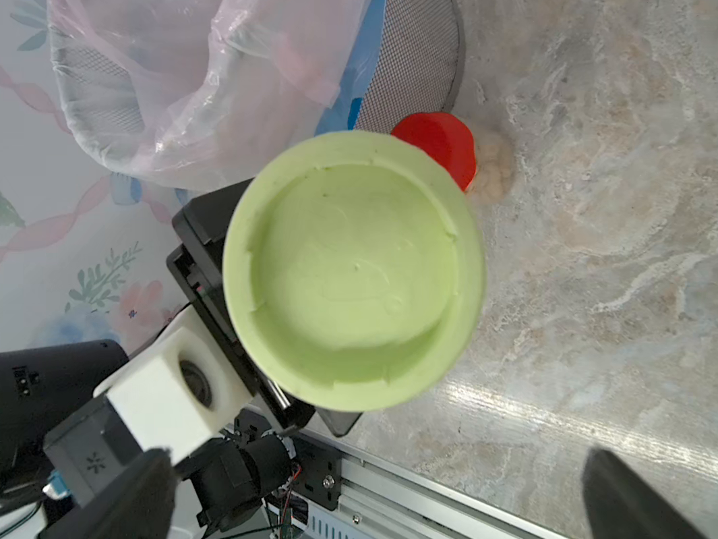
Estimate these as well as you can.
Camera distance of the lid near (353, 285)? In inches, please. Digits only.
5.4
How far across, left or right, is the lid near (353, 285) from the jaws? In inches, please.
left 0.4
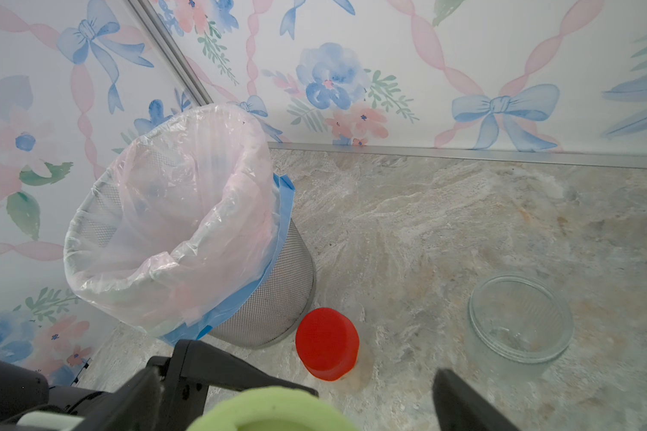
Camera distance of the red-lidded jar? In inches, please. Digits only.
12.6
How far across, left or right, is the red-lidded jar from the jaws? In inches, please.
right 1.2
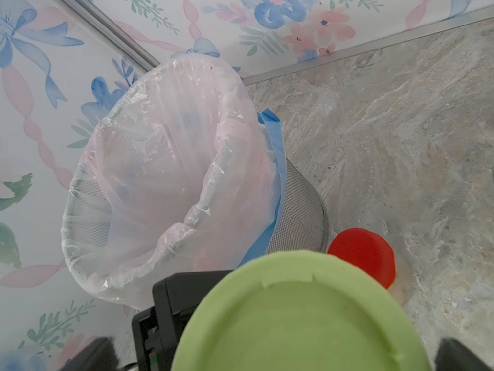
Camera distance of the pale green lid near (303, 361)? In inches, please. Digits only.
3.9
